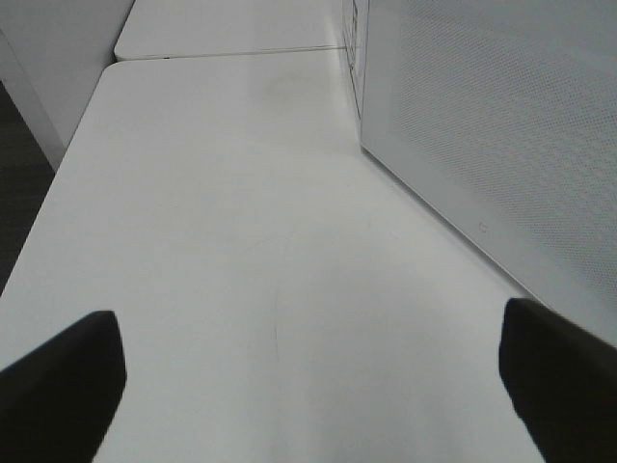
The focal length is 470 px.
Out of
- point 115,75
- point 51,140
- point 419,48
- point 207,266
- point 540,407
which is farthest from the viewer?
point 115,75

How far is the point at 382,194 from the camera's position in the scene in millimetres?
503

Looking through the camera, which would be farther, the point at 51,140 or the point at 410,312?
the point at 51,140

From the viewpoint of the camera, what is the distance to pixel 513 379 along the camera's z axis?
4.53 inches

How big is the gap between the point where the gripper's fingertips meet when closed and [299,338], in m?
0.285

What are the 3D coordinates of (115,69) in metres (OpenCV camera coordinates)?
(-0.276, -0.203, 0.692)

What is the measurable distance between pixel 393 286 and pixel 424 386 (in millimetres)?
90

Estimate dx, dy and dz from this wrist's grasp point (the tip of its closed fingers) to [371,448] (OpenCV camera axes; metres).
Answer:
(0.046, 0.135, 0.217)

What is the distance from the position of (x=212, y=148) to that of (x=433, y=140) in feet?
0.874

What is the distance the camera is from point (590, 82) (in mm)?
278

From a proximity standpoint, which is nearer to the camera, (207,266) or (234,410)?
(234,410)

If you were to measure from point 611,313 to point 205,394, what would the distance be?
301mm

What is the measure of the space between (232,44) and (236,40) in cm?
1.3

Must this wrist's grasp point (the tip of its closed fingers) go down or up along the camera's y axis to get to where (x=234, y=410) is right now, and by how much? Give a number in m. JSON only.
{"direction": "down", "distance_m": 0.118}

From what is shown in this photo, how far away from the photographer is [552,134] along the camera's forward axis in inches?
12.43

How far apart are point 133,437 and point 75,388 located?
292mm

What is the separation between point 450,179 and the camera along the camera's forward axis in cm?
42.9

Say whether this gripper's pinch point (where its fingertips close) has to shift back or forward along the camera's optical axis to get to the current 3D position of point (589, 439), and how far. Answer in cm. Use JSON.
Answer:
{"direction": "back", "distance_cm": 3.4}

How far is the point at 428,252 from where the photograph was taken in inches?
17.73

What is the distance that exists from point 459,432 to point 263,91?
0.467m

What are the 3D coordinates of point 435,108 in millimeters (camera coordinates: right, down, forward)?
(109, -86, 404)

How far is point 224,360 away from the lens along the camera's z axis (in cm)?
38.6

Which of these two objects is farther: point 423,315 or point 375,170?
point 375,170

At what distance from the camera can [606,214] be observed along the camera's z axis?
305mm

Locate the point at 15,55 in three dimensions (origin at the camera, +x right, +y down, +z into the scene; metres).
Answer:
(-0.293, -0.156, 0.484)

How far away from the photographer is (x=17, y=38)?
0.487 m

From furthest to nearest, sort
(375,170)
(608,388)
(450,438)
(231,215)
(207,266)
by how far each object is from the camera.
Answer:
(375,170), (231,215), (207,266), (450,438), (608,388)
